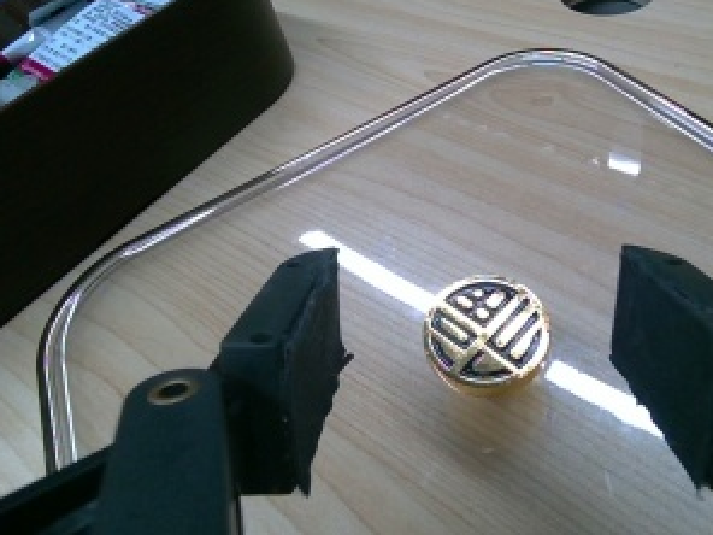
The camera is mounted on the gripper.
The estimated depth of the round gold knob from the camera is 5 inches.
